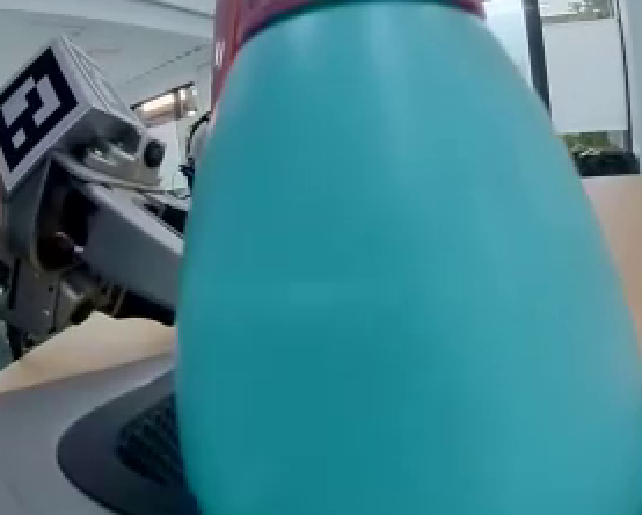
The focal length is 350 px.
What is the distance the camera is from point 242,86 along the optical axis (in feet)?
0.41

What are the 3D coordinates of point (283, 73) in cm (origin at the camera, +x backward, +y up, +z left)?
(-11.6, 6.4, 1.6)

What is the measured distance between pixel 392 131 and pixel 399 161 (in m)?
0.01

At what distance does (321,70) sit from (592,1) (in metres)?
4.06

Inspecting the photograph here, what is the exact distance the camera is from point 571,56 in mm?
2475

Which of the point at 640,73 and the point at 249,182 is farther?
the point at 640,73

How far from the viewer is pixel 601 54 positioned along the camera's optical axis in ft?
7.53

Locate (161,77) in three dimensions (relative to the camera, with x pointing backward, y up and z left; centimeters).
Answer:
(-536.9, 279.1, 277.3)

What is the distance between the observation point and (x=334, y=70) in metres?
0.11

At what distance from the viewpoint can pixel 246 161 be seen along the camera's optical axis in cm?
12.4

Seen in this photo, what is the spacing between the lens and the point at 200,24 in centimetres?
353.4

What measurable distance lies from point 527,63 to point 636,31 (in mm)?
1151

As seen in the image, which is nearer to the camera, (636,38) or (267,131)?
(267,131)

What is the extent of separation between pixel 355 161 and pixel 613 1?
4117 mm

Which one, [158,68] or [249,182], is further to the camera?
[158,68]

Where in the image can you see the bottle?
[413, 388]

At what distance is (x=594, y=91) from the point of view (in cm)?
247.3

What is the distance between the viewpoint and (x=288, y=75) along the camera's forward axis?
115 mm
